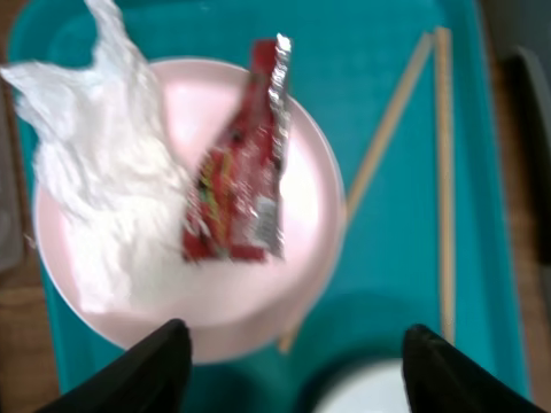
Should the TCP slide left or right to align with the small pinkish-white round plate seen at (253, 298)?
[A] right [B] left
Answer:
[B]
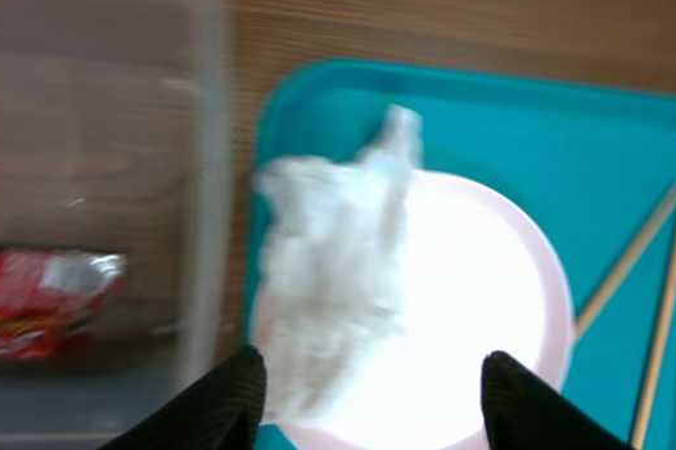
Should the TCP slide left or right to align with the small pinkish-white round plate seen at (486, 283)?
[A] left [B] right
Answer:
[B]
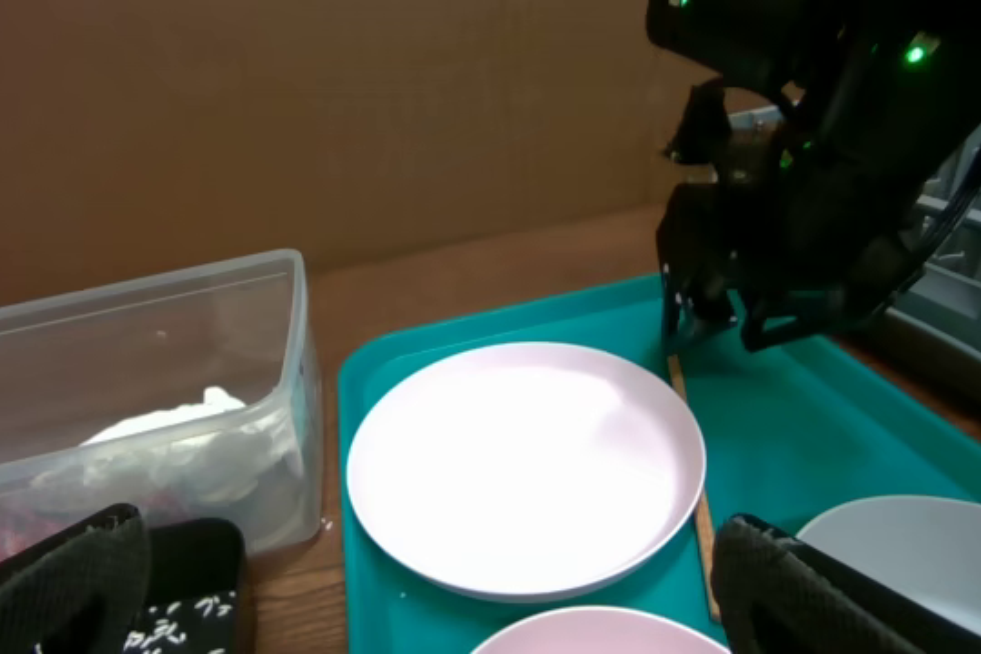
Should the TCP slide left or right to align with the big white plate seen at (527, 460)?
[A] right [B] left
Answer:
[A]
